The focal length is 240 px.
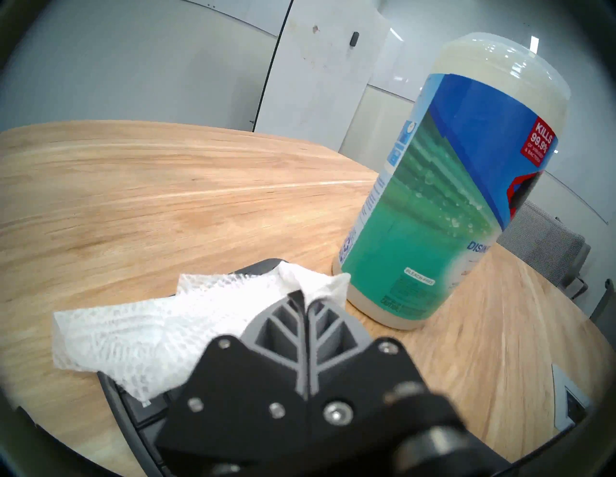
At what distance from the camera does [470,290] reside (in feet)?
1.006

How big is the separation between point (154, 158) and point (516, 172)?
0.386m

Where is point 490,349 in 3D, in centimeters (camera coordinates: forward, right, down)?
(21.2, 19.7, 12.5)

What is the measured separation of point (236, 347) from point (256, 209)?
0.747 feet

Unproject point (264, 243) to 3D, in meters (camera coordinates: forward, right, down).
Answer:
(0.232, -0.040, 0.011)

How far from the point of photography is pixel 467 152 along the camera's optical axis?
0.124 metres

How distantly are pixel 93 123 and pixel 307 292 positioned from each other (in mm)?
480

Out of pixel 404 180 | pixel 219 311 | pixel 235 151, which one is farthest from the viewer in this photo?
pixel 235 151

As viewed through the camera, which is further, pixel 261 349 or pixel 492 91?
pixel 492 91

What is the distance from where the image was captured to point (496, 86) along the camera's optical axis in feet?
0.343

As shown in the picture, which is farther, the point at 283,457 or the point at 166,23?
the point at 166,23

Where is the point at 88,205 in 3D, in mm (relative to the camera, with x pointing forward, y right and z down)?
(182, -196, -24)

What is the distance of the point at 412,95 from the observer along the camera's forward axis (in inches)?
86.31

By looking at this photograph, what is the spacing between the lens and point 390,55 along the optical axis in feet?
7.308

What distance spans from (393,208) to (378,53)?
2.693 metres

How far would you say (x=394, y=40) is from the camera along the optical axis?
2.157 metres

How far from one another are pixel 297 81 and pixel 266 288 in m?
2.021

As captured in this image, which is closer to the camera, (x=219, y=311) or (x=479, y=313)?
(x=219, y=311)

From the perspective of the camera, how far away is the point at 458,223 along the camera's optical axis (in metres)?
0.140

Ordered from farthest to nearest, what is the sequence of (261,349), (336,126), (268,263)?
(336,126) > (268,263) > (261,349)

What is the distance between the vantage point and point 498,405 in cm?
15.1

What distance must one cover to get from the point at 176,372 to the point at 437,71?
8.89 inches

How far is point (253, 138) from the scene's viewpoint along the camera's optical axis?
58.2 centimetres
